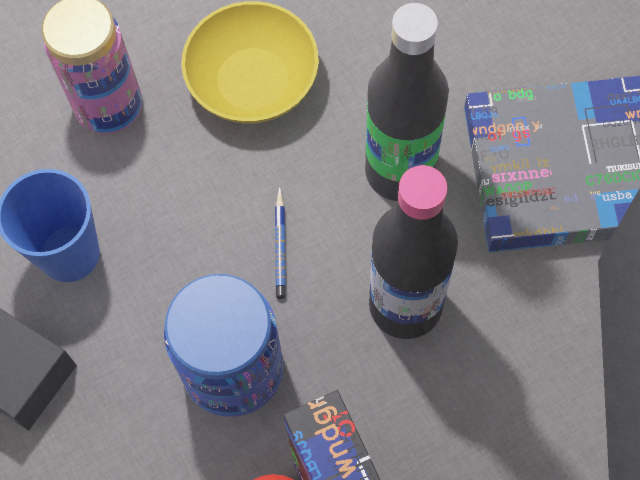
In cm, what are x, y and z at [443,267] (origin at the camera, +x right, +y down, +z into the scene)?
(8.5, 1.9, 81.1)

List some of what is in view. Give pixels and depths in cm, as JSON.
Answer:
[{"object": "bottle", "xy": [412, 257], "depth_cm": 79.3}, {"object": "jar", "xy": [224, 344], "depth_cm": 81.7}]

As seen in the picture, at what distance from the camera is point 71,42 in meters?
0.897

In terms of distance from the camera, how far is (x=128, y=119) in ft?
3.285

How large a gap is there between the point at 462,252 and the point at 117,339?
29.0 cm

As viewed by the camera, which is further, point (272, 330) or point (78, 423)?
point (78, 423)

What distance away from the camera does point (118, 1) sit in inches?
41.85

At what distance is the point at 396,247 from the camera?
79.4 centimetres

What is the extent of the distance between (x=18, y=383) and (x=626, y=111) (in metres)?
0.538

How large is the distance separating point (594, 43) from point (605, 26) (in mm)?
21

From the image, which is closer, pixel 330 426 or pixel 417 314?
pixel 330 426

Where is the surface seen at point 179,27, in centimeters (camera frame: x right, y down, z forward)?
(-12.6, -19.1, 105.2)

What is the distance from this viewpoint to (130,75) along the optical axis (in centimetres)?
96.4

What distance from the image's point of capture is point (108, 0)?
3.490 feet

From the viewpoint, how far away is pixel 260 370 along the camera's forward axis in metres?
0.834

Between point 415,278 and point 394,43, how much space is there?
0.161 m

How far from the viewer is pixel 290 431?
2.446 feet

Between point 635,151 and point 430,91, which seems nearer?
point 430,91
